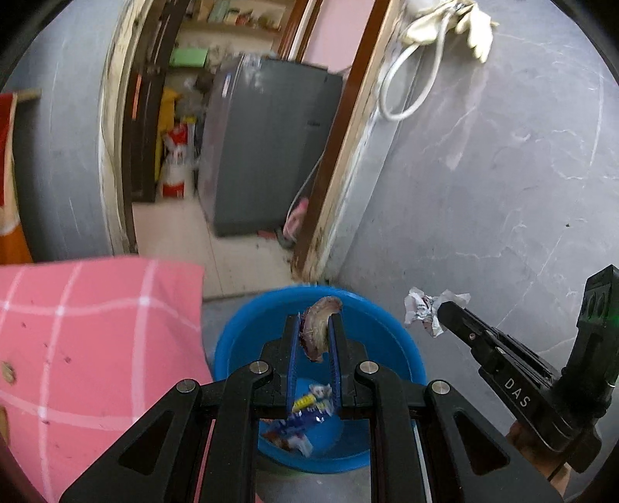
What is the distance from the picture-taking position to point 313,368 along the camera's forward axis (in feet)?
1.550

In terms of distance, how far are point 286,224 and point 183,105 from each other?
1.006 m

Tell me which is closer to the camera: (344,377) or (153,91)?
(344,377)

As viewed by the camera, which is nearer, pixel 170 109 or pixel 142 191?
pixel 170 109

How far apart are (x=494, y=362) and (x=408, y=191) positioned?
2.207 feet

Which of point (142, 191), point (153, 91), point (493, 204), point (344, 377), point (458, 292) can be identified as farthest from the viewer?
point (142, 191)

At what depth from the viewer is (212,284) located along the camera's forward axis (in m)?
0.863

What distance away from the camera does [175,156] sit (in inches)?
44.89

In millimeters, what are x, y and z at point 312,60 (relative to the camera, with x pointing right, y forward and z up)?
(10, 1097, 1252)

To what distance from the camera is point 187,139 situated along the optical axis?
1.140m

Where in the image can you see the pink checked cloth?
(97, 329)

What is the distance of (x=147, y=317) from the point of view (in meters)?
0.152

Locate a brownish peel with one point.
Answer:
[319, 325]

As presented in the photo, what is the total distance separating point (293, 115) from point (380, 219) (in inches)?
22.53

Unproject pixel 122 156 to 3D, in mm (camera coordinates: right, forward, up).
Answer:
(-490, 425, 272)

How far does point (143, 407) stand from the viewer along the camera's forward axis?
0.322ft

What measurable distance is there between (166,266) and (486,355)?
275 millimetres

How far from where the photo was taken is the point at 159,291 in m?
0.180

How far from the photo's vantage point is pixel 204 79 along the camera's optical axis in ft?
3.185
